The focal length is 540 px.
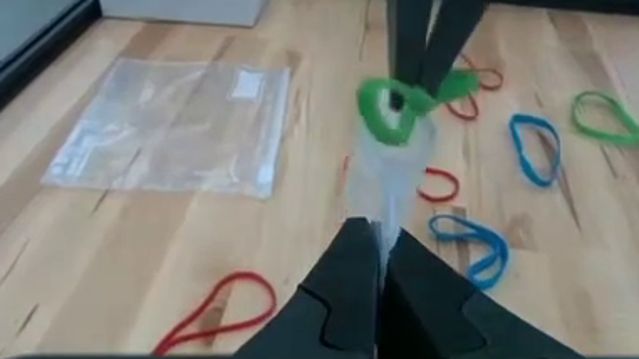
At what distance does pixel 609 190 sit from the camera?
36.6 cm

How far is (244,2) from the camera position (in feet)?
1.693

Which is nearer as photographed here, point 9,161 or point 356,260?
point 356,260

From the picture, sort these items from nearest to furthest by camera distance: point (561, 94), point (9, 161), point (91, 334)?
point (91, 334), point (9, 161), point (561, 94)

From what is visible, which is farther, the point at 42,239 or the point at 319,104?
the point at 319,104

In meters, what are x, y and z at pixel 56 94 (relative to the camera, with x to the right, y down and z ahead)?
(-0.217, -0.070, 0.444)

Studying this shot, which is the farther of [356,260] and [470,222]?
[470,222]

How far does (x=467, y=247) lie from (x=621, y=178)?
0.448 feet

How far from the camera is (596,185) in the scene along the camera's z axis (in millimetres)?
370

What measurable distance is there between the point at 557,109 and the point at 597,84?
0.061 m

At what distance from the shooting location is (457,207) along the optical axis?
1.161 ft

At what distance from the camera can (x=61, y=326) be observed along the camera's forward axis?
286 mm

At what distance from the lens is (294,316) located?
0.221ft

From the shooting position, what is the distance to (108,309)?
0.294 m

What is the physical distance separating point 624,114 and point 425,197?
0.198 meters

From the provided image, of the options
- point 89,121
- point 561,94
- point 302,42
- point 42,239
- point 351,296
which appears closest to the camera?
point 351,296

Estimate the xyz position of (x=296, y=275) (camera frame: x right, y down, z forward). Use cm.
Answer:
(-1.3, 5.4, 31.2)

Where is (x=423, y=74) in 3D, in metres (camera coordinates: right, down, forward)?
(0.029, -0.030, 0.152)

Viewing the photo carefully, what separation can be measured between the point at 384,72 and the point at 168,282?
266 mm

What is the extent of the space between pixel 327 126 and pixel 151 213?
147 millimetres

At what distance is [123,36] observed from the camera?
51.9 centimetres

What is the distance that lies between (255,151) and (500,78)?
0.751 feet

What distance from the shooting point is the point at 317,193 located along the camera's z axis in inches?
14.21
